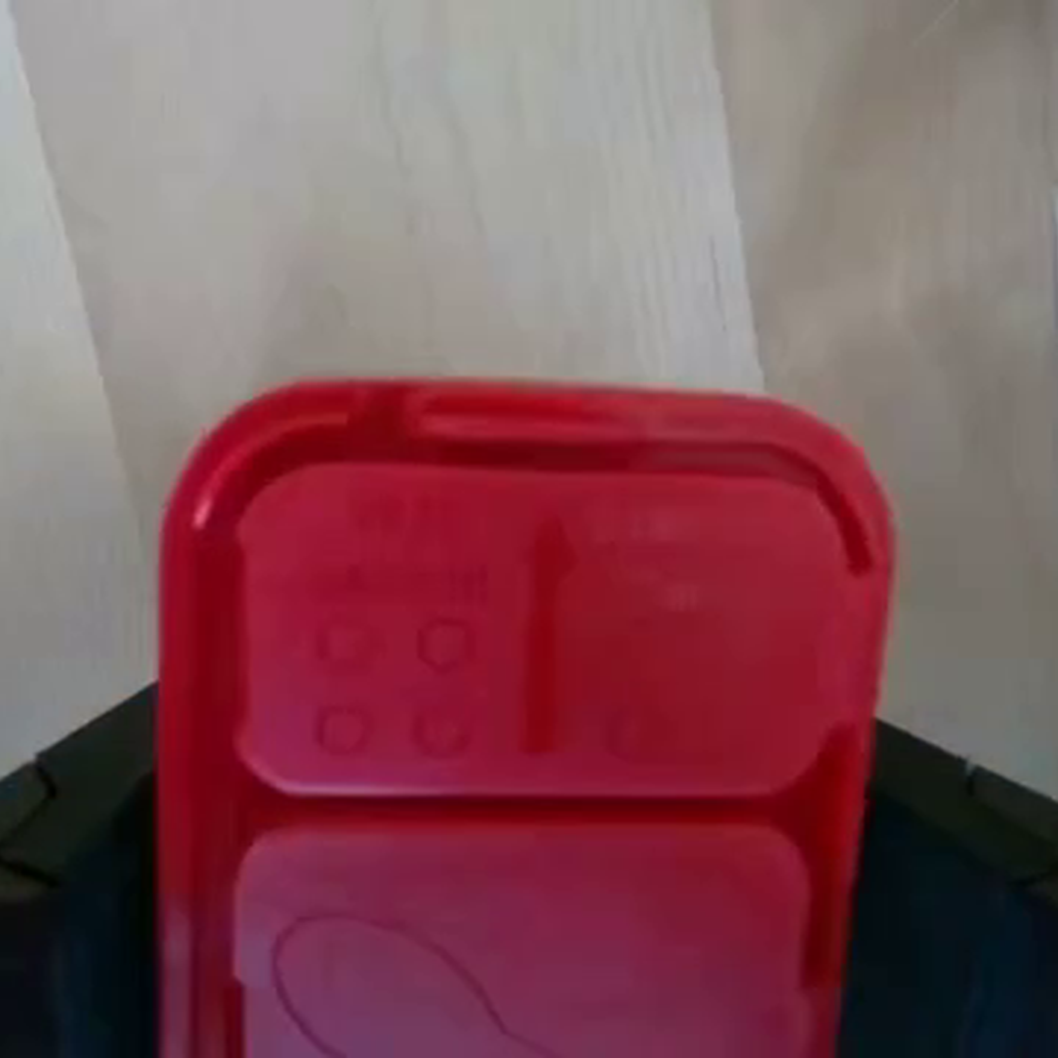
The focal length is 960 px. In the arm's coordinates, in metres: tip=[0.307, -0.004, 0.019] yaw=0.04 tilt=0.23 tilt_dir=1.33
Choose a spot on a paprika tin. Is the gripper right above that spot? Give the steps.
Paprika tin: at (527, 706)
Where the gripper would land: (480, 686)
Error right in the image ≈ -0.005 m, after correcting for the viewing angle (in raw pixels, the point is right of the landing spot)
Error up in the image ≈ 0.014 m, after correcting for the viewing angle (in raw pixels, the point is below the landing spot)
Image right, in the arm's axes = (cos(yaw), sin(yaw)) = (cos(0.04), sin(0.04)) = (0.999, 0.040)
Image up, in the arm's axes = (-sin(yaw), cos(yaw)) = (-0.040, 0.999)
Move = error right * image right + error up * image up = -0.005 * (0.999, 0.040) + 0.014 * (-0.040, 0.999) = (-0.006, 0.014) m
Target = tip + move = (0.307, -0.004) + (-0.006, 0.014) = (0.301, 0.010) m
Length of the move = sqrt((-0.006)^2 + 0.014^2) = 0.015 m
Lined up (within 0.02 m)? 0.015 < 0.02, so yes
